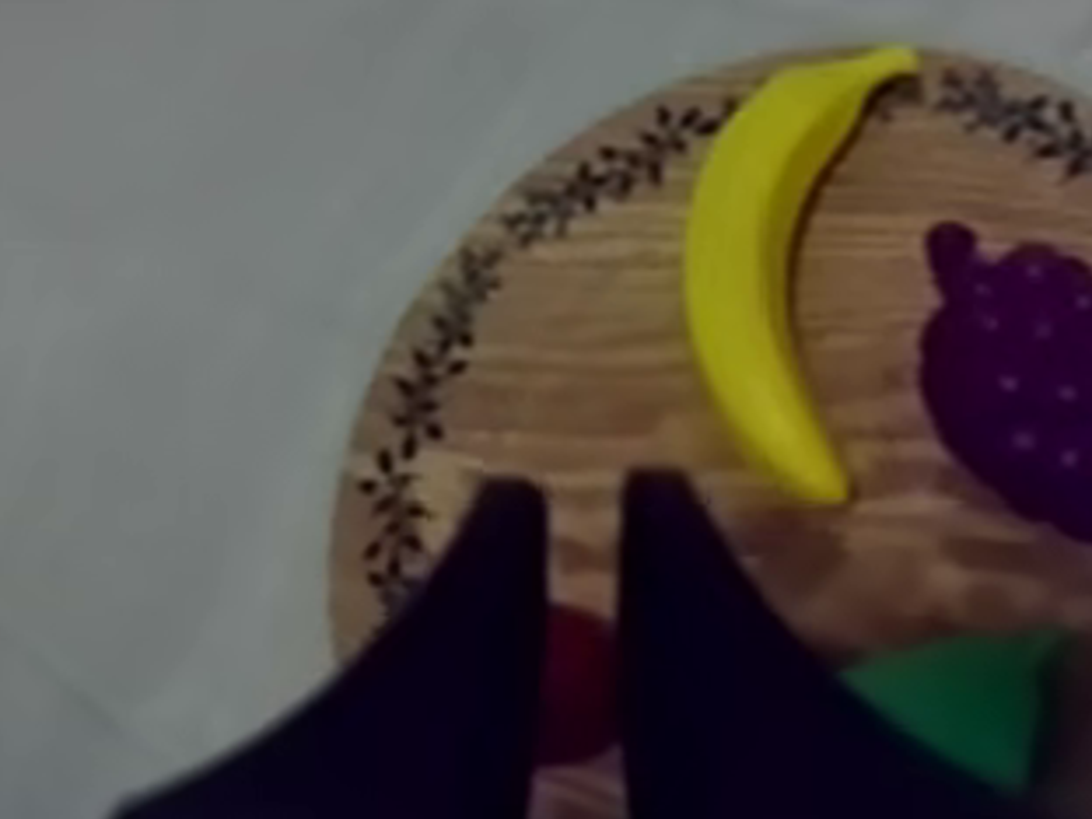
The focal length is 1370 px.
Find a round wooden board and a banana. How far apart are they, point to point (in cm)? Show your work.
Round wooden board: pixel (533, 386), depth ≈ 44.0 cm
Banana: pixel (771, 155), depth ≈ 41.6 cm
Gap in the image plane ≈ 10.4 cm
Depth gap = 44.0 − 41.6 = 2.4 cm
Distance = √(gap in the image plane² + depth gap²) = √(10.4² + 2.4²) = 10.7 cm
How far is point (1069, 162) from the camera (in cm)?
40.3
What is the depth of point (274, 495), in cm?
45.6
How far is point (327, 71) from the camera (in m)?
0.539
